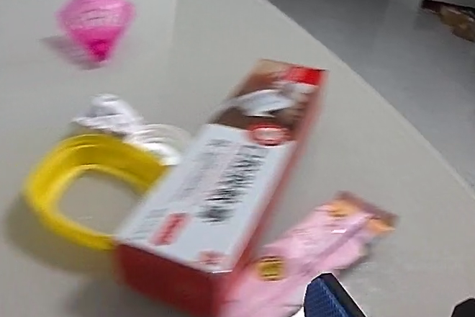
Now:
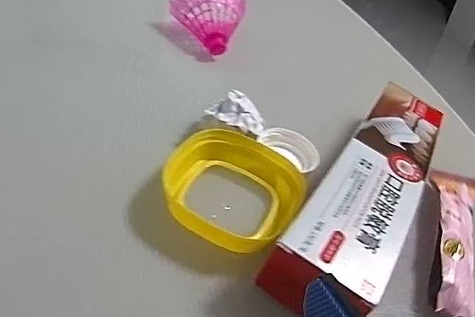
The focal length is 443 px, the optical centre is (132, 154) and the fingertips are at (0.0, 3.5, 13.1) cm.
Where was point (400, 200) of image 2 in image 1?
[263, 166]
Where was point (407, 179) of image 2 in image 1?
[273, 145]
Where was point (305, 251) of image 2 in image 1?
[142, 239]
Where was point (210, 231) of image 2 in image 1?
[74, 232]
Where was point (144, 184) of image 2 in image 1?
[18, 195]
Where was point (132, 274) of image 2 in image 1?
[4, 279]
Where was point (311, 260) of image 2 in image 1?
[146, 246]
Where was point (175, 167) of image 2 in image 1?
[42, 176]
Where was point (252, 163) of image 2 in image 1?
[123, 162]
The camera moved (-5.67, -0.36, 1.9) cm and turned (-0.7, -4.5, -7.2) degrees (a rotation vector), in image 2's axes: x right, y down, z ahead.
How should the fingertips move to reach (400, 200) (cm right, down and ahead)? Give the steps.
Same point in image 1: (263, 166)
Lens distortion: too large to triangulate
Depth by eye ≈ 20.3 cm
Right of the camera ≈ 14.2 cm
Down from the camera ≈ 2.4 cm
From the fingertips = (right, down, depth) - fingertips = (14.2, 2.4, 20.3) - (0.0, 3.5, 13.1) = (14.2, -1.1, 7.2) cm
Between the fingers? no
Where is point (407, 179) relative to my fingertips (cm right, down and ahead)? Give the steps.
Same point in image 1: (273, 145)
Lens distortion: too large to triangulate
Depth by eye ≈ 21.6 cm
Right of the camera ≈ 15.6 cm
Down from the camera ≈ 1.5 cm
From the fingertips = (right, down, depth) - fingertips = (15.6, 1.5, 21.6) - (0.0, 3.5, 13.1) = (15.6, -2.0, 8.5) cm
Between the fingers? no
